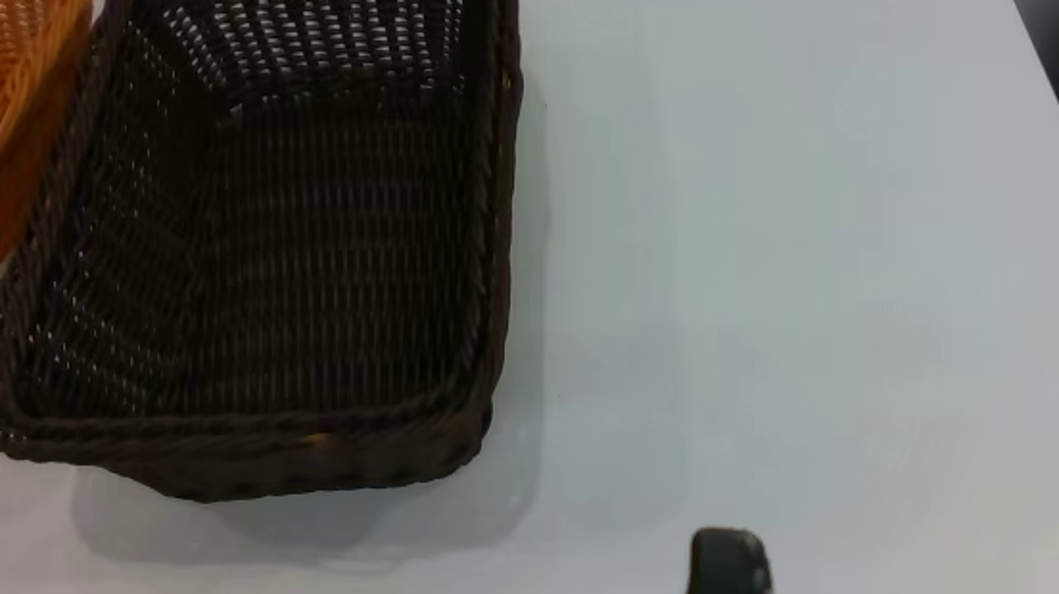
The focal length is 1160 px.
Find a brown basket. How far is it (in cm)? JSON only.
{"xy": [254, 301], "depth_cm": 57.0}
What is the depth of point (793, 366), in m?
0.545
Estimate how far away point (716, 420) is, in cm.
53.1
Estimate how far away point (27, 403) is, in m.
0.458
